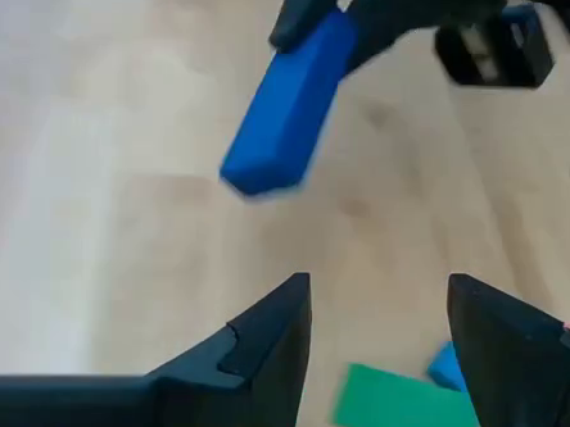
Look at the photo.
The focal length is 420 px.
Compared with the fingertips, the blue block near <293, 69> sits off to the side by 25 mm to the left.
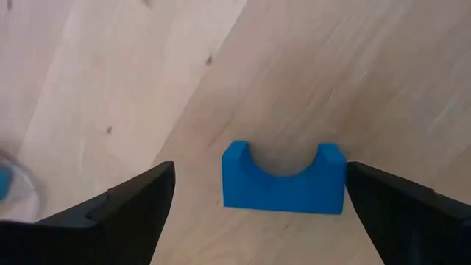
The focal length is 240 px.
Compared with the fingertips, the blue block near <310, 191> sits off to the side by 26 mm to the right.
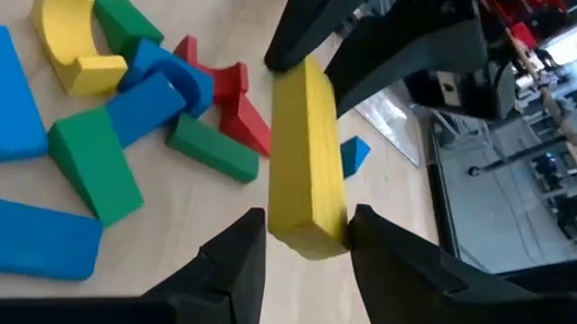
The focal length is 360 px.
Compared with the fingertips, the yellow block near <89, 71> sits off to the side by 117 mm to the left.
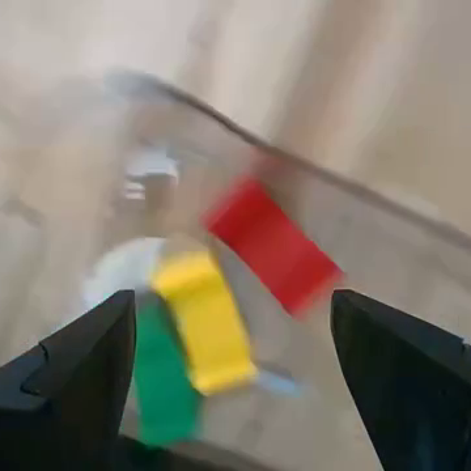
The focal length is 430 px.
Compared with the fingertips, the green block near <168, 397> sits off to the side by 22 mm to the left.
